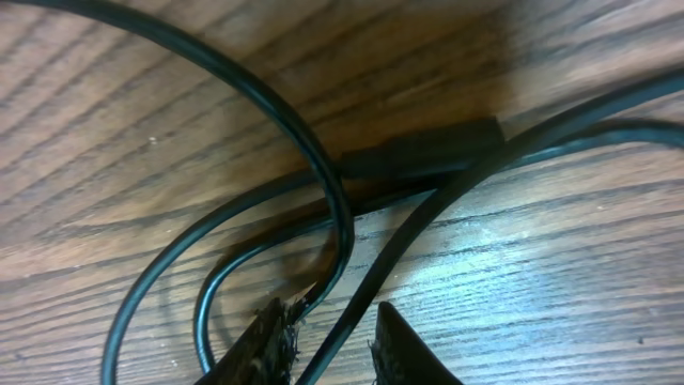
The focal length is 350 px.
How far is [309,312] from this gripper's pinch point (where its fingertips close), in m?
0.020

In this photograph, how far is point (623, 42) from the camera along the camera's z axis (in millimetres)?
68

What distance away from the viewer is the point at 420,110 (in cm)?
7.9

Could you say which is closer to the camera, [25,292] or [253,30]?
[253,30]

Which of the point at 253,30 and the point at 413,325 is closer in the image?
the point at 253,30

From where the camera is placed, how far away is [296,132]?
82 mm

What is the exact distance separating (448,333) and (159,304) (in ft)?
0.320

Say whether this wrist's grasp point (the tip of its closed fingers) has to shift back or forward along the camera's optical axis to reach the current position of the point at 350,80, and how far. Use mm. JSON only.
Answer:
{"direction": "back", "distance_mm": 17}

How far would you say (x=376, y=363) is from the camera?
95 millimetres

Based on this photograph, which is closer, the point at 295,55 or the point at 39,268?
the point at 295,55

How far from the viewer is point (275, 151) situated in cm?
8.9

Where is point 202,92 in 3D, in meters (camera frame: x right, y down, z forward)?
(-0.033, -0.024, 0.084)

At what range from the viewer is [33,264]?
12.1 centimetres

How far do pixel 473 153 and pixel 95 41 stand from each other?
9.3 centimetres

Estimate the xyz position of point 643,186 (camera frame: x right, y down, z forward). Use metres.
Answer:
(0.070, -0.001, 0.079)

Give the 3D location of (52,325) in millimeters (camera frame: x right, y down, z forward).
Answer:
(-112, 53, 135)

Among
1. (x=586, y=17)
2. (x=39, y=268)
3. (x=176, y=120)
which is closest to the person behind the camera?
(x=586, y=17)

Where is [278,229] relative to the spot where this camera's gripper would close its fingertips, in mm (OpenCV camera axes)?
(-17, -24, 3)

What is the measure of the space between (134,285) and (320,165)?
3.24 inches

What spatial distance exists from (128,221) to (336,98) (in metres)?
0.076

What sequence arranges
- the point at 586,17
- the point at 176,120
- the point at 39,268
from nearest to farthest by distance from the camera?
the point at 586,17 < the point at 176,120 < the point at 39,268

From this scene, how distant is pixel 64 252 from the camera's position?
11.6cm

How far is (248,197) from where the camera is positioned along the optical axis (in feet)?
0.310

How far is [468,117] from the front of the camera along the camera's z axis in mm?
78

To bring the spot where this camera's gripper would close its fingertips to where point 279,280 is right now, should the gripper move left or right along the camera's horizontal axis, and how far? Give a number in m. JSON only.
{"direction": "left", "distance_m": 0.018}

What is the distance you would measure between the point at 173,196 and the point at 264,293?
41 millimetres

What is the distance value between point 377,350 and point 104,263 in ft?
0.309
